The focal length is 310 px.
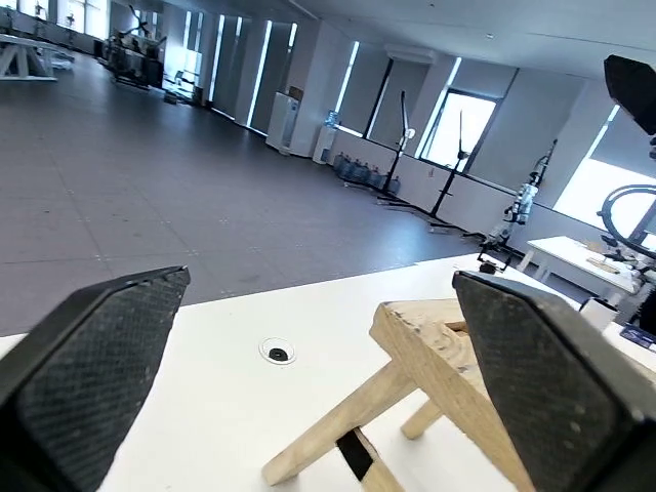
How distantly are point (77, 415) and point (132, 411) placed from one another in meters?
0.019

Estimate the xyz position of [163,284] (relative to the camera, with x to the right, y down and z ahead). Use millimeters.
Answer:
(-44, 6, 84)

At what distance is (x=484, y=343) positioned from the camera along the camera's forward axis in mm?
78

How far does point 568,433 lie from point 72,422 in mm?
88

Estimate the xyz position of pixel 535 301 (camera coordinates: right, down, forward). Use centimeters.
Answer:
(4.3, 0.8, 6.4)

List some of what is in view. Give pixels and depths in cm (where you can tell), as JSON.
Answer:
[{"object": "small round grommet", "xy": [277, 354], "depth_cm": 48.3}, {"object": "leg", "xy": [343, 426]}]

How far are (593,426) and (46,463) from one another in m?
0.091

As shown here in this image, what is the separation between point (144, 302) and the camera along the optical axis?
0.249ft

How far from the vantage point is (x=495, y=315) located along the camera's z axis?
73mm

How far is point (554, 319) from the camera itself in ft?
0.198

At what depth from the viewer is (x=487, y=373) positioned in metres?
0.078

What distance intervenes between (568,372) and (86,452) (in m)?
0.090

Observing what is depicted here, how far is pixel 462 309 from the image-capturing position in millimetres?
92

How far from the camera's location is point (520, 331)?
0.066 meters

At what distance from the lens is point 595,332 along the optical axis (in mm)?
60
